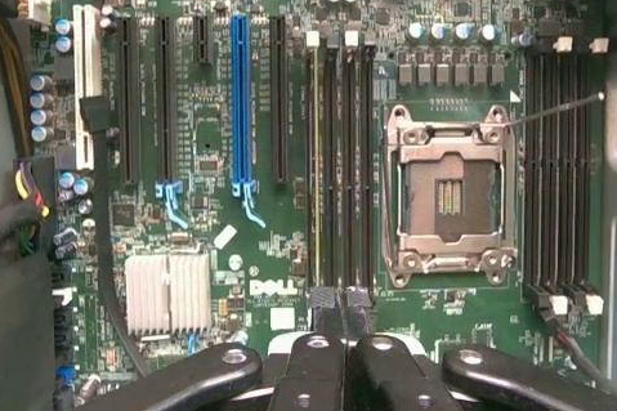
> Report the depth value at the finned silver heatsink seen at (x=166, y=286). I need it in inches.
Depth: 10.8 in.
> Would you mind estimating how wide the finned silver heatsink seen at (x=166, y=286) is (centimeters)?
It's about 4.4 cm across.
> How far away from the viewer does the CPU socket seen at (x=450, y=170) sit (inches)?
I'd say 11.2 in.
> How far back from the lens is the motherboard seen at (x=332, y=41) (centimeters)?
Looks like 26.4 cm.
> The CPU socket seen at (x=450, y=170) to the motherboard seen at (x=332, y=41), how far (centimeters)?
roughly 9.8 cm
